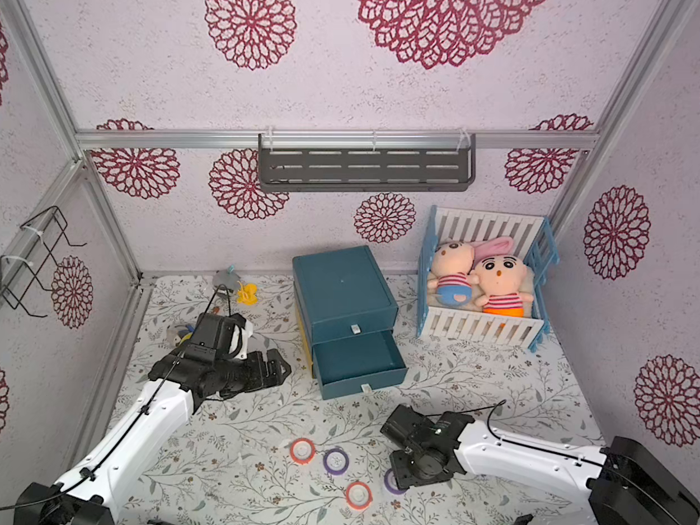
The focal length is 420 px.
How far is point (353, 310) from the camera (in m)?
0.865
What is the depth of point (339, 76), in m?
0.868
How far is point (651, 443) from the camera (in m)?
0.839
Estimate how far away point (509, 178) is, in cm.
106.1
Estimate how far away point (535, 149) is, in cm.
100.2
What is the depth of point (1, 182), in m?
0.744
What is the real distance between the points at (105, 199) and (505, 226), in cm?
104.9
